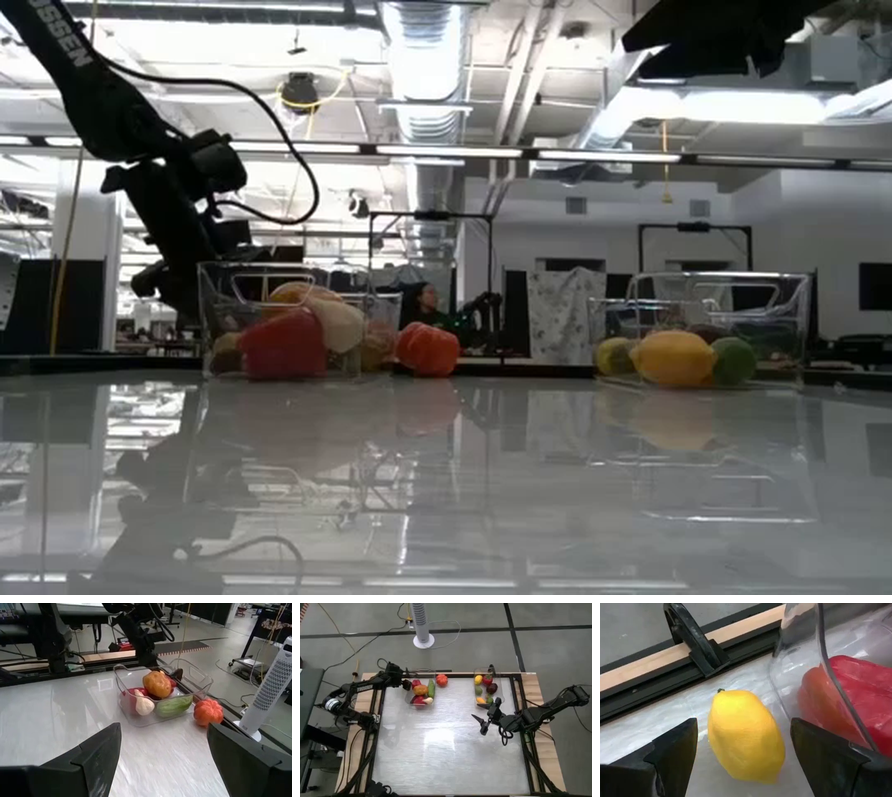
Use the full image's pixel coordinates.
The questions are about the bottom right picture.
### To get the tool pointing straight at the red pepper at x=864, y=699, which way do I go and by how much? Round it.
7 centimeters right, 2 centimeters up

